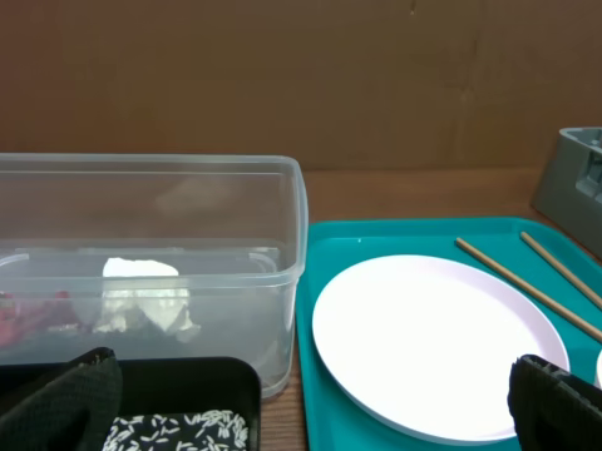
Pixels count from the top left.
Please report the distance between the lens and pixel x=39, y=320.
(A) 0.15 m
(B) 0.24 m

B

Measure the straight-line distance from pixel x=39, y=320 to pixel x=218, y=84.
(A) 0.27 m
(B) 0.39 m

B

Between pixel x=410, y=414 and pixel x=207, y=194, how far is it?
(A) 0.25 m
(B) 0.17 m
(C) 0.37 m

A

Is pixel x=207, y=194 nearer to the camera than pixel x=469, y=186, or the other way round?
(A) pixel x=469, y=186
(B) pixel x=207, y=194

B

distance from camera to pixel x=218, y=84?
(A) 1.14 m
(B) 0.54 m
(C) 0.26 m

B

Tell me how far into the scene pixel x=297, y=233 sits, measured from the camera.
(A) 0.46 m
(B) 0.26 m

B

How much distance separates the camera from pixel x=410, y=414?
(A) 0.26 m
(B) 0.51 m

A

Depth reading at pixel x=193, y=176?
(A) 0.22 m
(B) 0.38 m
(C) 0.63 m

B

